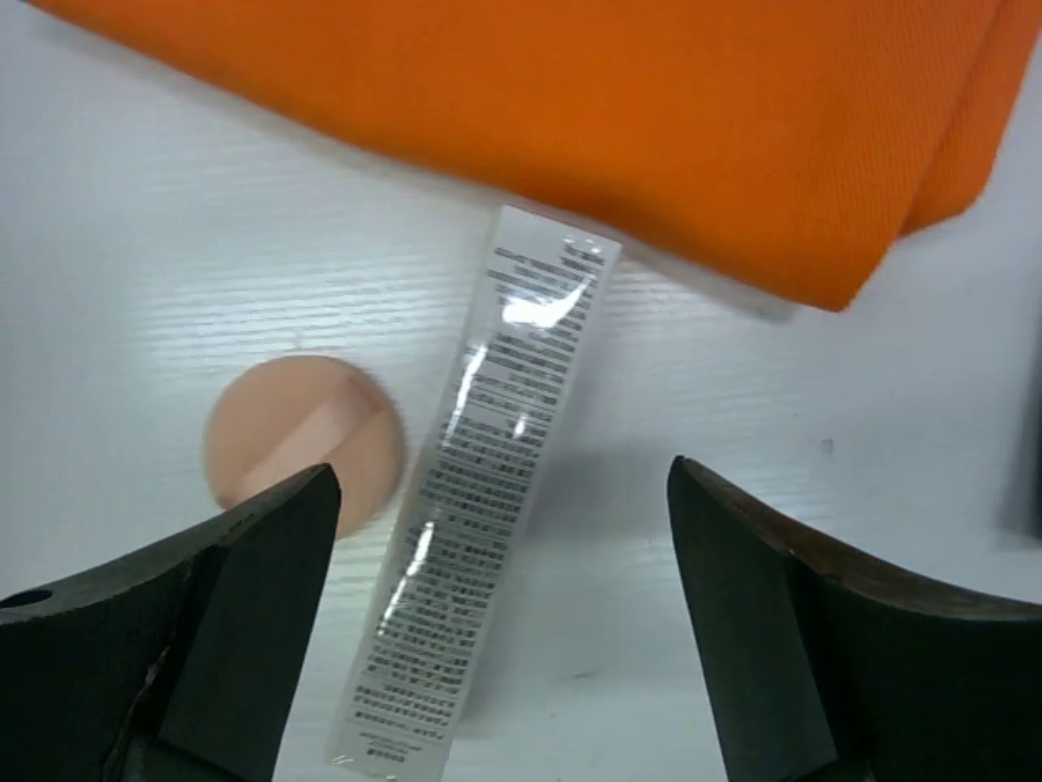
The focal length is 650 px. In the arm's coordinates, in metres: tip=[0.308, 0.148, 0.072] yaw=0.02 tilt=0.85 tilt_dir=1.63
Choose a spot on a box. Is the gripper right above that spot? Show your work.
Box: at (481, 491)
Spot straight below the gripper: (510, 461)
Offset right in the picture: about -0.009 m
Offset up in the picture: about -0.008 m
Picture right, in the arm's axes = (cos(yaw), sin(yaw)) = (cos(0.02), sin(0.02)) = (1.000, 0.020)
Picture up, in the arm's axes = (-sin(yaw), cos(yaw)) = (-0.020, 1.000)
Move = offset right * picture right + offset up * picture up = -0.009 * (1.000, 0.020) + (-0.008) * (-0.020, 1.000) = (-0.009, -0.008) m
Goal = tip + move = (0.308, 0.148) + (-0.009, -0.008) = (0.299, 0.140) m
Distance to move = sqrt((-0.009)^2 + (-0.008)^2) = 0.012 m
Lined up (within 0.02 m)? 0.012 < 0.02, so yes
